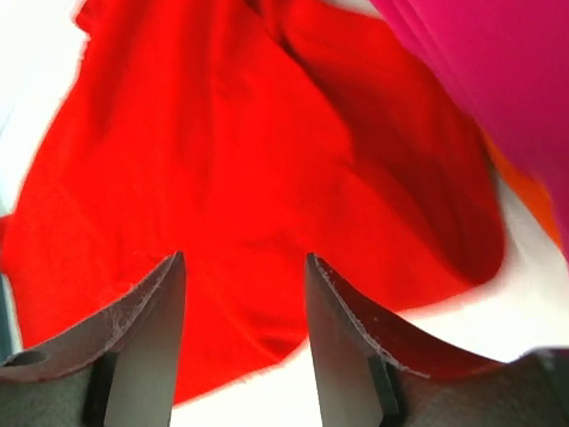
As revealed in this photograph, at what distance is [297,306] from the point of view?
24.4 centimetres

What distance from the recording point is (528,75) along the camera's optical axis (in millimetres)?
127

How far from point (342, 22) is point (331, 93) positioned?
0.106 ft

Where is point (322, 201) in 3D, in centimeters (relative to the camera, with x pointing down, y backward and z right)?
(-0.6, -23.3, 1.9)

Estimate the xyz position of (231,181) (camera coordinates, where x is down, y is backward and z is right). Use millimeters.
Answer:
(-19, -273, -31)

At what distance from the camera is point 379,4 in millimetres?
168

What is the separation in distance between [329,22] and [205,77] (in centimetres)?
9.7

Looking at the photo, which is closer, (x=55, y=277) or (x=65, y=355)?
(x=65, y=355)

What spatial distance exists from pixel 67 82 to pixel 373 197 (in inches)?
14.90

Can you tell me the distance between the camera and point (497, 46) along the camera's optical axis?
0.428 ft

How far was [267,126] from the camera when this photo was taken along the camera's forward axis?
9.95 inches

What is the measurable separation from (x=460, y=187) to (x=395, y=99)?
46 mm

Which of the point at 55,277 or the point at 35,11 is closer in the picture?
the point at 35,11

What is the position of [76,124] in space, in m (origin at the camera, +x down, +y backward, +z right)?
(-0.076, -0.389, -0.178)

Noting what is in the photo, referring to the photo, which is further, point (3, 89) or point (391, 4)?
point (3, 89)

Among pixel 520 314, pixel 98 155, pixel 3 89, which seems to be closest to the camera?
pixel 520 314

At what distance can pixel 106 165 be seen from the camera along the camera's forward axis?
39.3 cm

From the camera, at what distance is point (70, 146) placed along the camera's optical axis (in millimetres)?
403

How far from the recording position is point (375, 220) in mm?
213

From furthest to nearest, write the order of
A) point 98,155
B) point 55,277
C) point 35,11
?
point 55,277, point 35,11, point 98,155

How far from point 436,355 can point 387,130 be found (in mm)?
144

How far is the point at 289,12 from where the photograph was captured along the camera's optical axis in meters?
0.23

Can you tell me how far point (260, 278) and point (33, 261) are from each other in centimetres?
38.6
